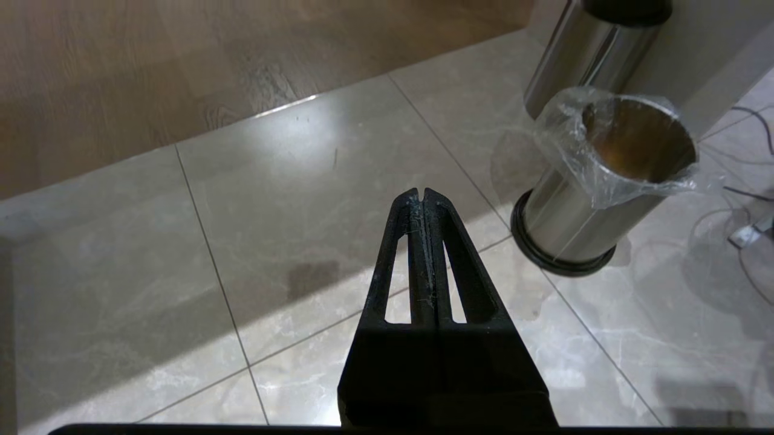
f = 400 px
Prompt: Tell me how wide the trash bin at pixel 604,186 is. Report lengths in centimetres. Number only.
Response: 24.9

